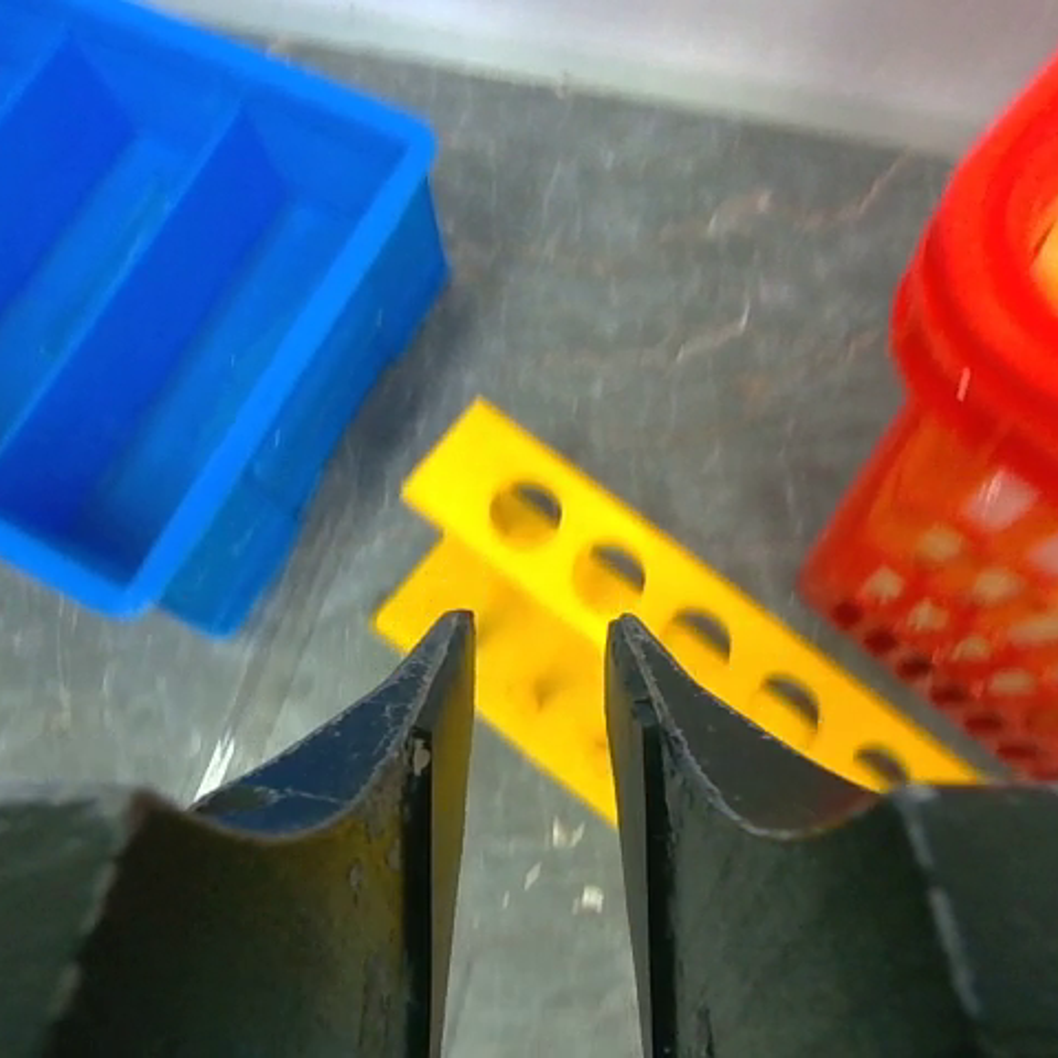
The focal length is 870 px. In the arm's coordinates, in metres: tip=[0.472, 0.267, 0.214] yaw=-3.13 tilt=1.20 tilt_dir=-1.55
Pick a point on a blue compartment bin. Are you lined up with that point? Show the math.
Blue compartment bin: at (144, 247)
Where the gripper would land if lowered vertically: (553, 729)
Offset right in the picture ≈ -0.149 m
Offset up in the picture ≈ 0.171 m
Picture right, in the arm's axes = (cos(yaw), sin(yaw)) = (cos(-3.13), sin(-3.13)) = (-1.000, -0.012)
Picture up, in the arm's axes = (-sin(yaw), cos(yaw)) = (0.012, -1.000)
Move = offset right × picture right + offset up × picture up = -0.149 × (-1.000, -0.012) + 0.171 × (0.012, -1.000) = (0.151, -0.169) m
Target = tip + move = (0.472, 0.267) + (0.151, -0.169) = (0.623, 0.098) m
Distance to move = √(0.151² + (-0.169)²) = 0.227 m
Lined up (within 0.02 m)? 0.227 ≥ 0.02, so no
